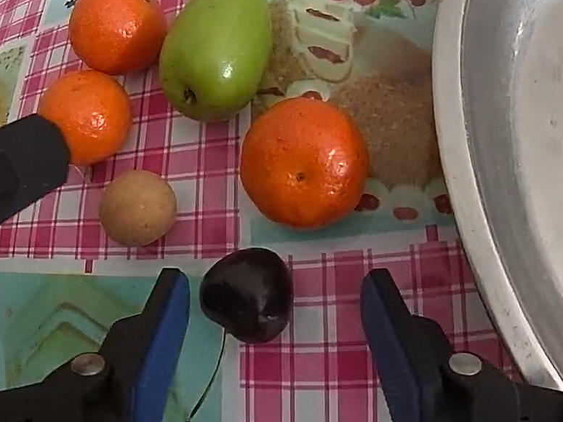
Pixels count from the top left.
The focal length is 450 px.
Q: In terms of the image's left and right, which way does the orange at (88, 115) go to reach the dark plum?
A: right
Q: Relative to the metal tray at (492, 117), which way is the green mango in the photo: right or left?
A: left
Q: The dark plum wider than 2 inches? (Y/N)
A: N
Q: To bring the green mango over to the metal tray at (492, 117), does the robot need to move it down or up in the image?
A: down
Q: As the frame is displayed, does the dark plum sit down or up from the green mango?
A: down
